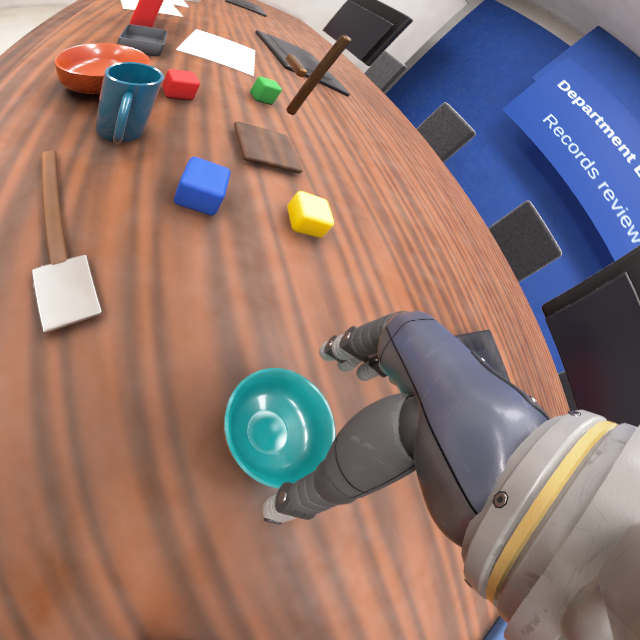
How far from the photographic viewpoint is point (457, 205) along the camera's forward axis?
95.0 cm

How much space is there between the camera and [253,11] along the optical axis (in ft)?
3.63

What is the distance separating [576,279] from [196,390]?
3.44 meters

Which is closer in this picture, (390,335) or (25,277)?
(390,335)

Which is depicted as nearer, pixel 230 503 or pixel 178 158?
pixel 230 503

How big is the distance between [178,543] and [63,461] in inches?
3.78

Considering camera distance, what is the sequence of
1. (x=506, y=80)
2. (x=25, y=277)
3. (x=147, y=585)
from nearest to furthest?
(x=147, y=585) < (x=25, y=277) < (x=506, y=80)

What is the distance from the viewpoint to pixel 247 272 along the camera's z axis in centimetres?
29.8

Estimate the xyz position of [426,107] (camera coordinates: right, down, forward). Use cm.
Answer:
(148.7, -296.7, 338.6)

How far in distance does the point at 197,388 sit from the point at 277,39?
1.28 meters

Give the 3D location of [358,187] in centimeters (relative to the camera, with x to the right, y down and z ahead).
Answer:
(7.2, -24.8, 53.4)

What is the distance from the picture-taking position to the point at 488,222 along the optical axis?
9.941 feet

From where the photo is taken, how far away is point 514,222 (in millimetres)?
1684

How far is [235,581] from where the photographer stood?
0.529ft

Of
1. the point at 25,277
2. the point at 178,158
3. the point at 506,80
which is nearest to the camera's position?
the point at 25,277

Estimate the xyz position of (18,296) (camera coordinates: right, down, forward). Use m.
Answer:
(-0.233, -0.018, 0.154)

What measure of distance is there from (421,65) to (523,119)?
7.030 ft

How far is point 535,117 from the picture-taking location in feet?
6.76

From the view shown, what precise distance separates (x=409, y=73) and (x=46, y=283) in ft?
17.09

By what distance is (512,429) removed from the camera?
0.207 ft

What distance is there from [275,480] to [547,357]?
1105 millimetres

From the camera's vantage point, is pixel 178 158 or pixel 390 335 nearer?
pixel 390 335

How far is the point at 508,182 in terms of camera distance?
276.0 cm
